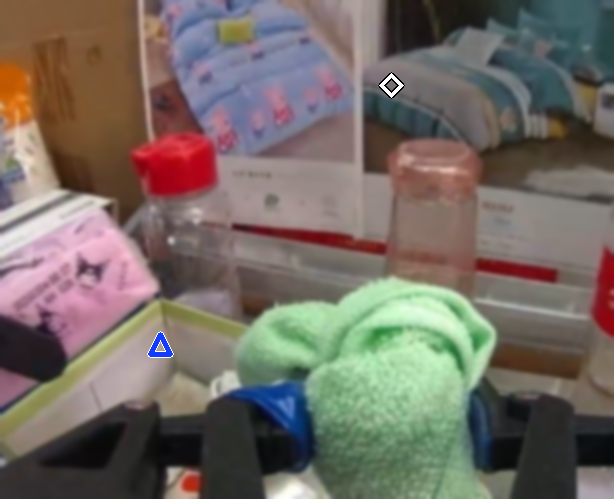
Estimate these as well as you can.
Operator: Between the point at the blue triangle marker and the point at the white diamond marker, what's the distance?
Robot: 249 millimeters
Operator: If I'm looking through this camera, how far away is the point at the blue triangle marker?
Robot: 360 millimeters
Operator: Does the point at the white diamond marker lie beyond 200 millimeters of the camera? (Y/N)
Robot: Y
